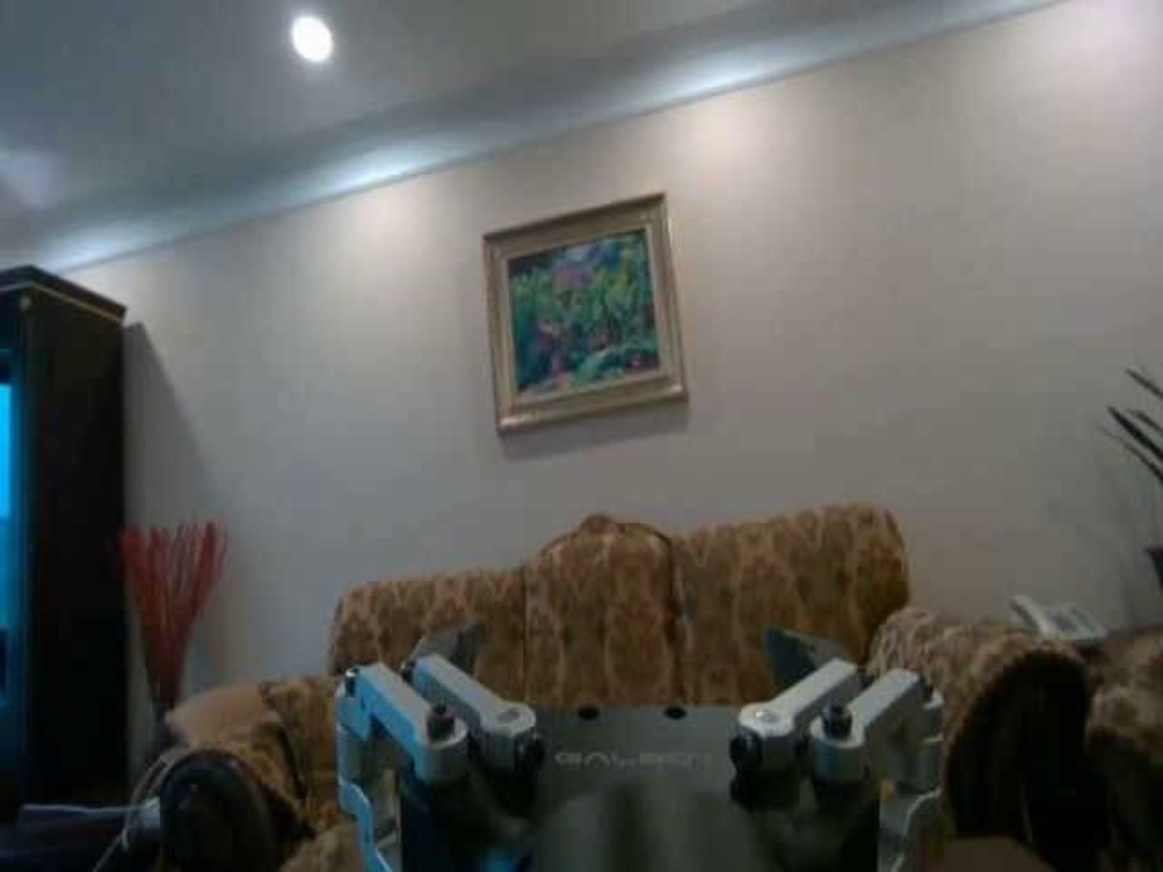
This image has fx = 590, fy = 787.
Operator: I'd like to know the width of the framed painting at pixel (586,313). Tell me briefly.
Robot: It measures about 0.79 metres.
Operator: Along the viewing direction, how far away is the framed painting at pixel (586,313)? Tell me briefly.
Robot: Estimated at 2.47 metres.
